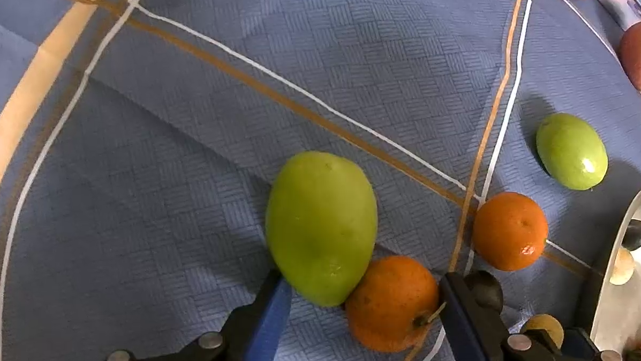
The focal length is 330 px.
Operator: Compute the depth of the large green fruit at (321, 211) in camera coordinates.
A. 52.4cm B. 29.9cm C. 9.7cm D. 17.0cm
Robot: C.
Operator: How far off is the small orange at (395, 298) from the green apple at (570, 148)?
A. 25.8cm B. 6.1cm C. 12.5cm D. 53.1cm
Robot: C.
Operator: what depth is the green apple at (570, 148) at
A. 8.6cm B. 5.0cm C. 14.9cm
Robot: C.
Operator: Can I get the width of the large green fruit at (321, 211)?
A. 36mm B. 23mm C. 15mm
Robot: A.
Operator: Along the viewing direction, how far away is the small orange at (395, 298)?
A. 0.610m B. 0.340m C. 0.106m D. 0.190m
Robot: C.
